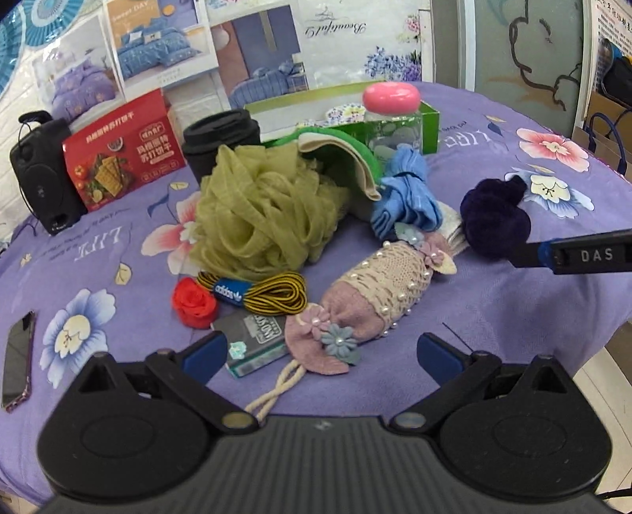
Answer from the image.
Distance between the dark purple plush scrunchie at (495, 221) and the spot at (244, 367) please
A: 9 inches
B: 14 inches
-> A
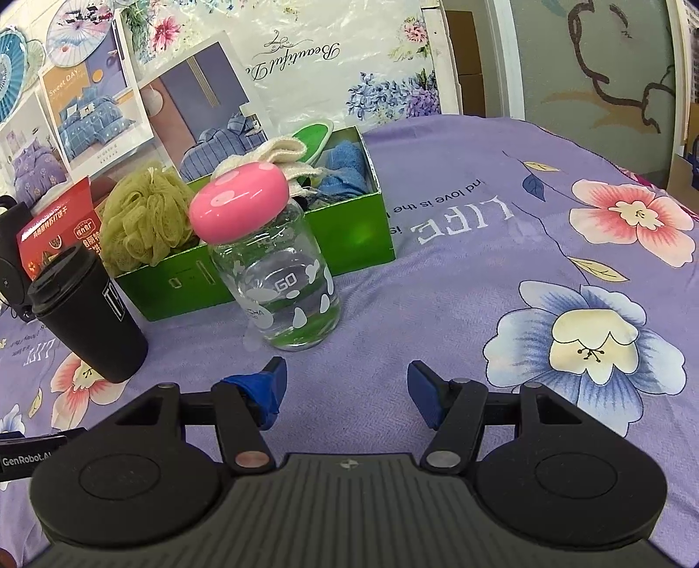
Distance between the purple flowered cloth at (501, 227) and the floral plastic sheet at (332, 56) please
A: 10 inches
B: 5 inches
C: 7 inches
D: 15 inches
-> D
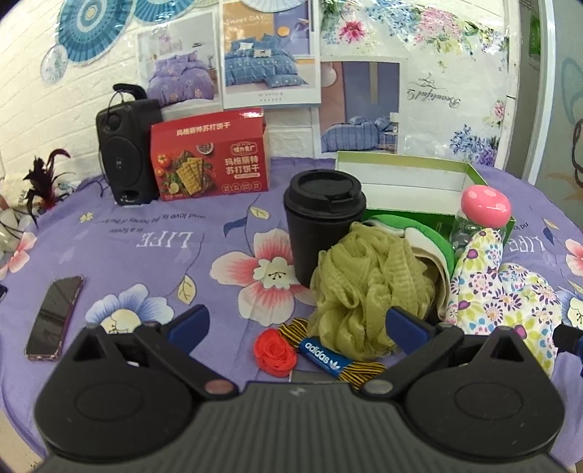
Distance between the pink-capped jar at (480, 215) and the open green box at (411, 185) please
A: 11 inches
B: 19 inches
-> A
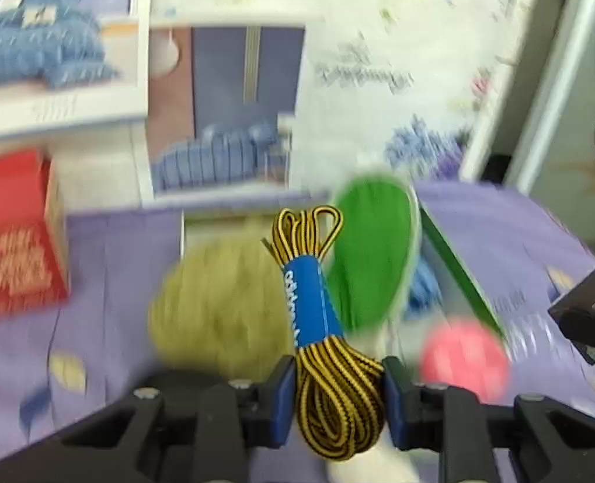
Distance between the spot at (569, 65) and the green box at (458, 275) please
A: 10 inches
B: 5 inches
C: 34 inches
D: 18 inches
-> D
